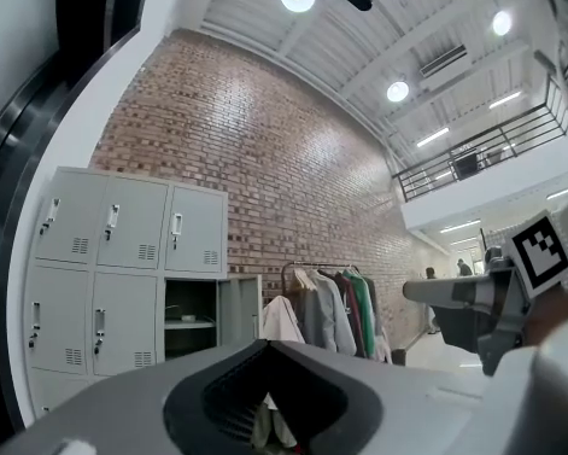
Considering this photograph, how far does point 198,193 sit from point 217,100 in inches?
56.63

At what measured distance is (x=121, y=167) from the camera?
919 millimetres

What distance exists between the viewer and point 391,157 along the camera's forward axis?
410.6 centimetres

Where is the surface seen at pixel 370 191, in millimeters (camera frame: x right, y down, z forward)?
(1422, -609, 2935)

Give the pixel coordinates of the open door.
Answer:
[242, 307]

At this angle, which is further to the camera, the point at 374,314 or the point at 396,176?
the point at 396,176

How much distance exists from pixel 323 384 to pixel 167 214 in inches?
34.23

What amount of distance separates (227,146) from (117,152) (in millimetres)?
893

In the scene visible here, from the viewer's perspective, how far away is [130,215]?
2.038 ft

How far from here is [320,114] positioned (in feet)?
9.264

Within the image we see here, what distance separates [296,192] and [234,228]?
2.642 feet

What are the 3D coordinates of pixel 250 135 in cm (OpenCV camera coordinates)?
(-31.7, -93.5, 175.7)

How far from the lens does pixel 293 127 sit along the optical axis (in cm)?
224.7

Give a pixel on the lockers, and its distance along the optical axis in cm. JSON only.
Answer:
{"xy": [123, 280], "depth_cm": 52.4}

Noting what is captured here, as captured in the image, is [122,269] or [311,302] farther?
[311,302]

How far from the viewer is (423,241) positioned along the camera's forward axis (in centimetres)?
426.3

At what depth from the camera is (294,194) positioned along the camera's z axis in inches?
72.50

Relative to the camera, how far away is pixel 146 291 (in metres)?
0.566

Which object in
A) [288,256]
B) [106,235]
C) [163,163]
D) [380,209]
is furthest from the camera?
[380,209]
